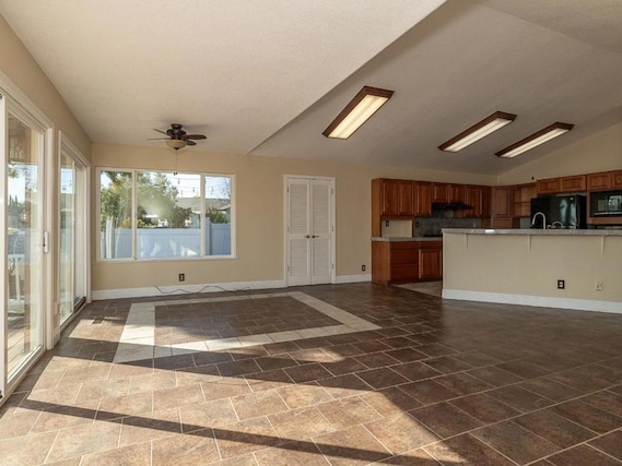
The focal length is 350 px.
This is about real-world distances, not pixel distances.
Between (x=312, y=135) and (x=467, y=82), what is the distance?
239 centimetres

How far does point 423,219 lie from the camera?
7864 mm

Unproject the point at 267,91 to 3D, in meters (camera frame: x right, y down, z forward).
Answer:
(-0.44, -1.44, 3.53)

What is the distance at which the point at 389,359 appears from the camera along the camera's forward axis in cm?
289

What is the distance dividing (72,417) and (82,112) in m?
3.43

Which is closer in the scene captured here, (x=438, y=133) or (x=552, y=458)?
(x=552, y=458)

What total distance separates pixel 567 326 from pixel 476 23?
11.1 feet

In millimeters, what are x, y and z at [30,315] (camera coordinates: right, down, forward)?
(-2433, 719, 3004)

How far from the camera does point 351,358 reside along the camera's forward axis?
9.58 feet

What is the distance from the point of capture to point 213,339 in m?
3.42

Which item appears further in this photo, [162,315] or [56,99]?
[162,315]

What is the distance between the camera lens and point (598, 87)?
5300 millimetres

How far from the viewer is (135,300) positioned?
521 centimetres

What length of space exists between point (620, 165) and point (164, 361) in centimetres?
816

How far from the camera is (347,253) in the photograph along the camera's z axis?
698cm

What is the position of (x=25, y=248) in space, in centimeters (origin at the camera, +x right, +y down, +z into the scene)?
(-239, 13, 290)

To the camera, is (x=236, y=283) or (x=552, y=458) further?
(x=236, y=283)

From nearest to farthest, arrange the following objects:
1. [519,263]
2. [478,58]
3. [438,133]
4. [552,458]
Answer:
[552,458], [478,58], [519,263], [438,133]

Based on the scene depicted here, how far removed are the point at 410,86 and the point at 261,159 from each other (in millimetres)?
2886

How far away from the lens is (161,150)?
18.6 feet

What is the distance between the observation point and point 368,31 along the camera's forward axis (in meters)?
2.53

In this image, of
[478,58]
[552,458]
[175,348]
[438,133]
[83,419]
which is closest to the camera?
[552,458]

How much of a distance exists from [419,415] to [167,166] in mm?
5212
